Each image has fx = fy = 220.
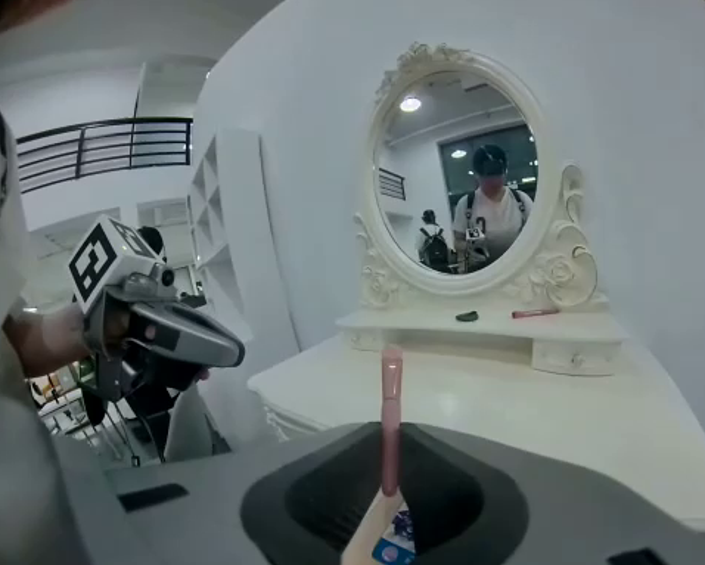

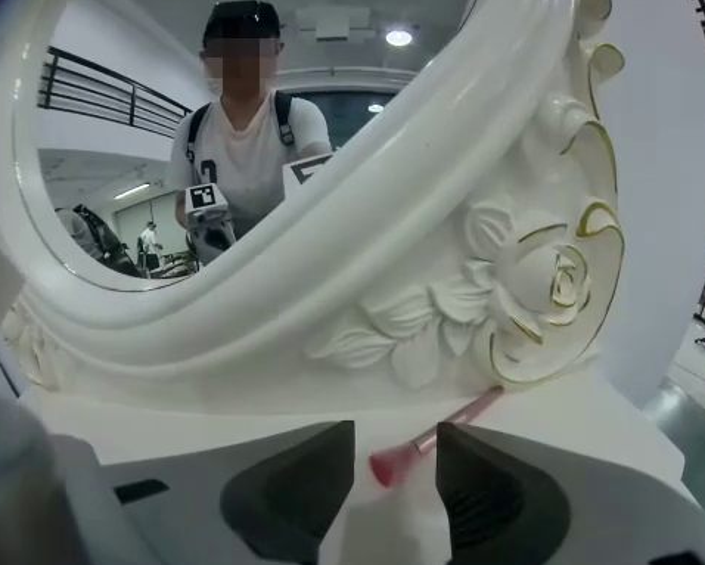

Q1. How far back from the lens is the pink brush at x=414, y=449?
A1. 10.1 cm

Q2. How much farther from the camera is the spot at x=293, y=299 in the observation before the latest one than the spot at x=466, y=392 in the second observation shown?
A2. 112.3 cm

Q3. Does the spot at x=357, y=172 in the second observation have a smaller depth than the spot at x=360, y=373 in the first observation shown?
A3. yes

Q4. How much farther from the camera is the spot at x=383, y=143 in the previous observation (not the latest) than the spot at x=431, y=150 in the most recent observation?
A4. 57.8 cm

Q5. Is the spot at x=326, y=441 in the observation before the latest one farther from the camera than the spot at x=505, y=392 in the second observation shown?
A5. no

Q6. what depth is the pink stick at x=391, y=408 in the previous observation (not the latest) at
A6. 10.0 cm

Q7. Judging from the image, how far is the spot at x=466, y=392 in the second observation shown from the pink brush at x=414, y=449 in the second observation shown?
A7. 5.4 cm

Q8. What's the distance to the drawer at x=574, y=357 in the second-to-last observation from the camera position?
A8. 26.6 cm

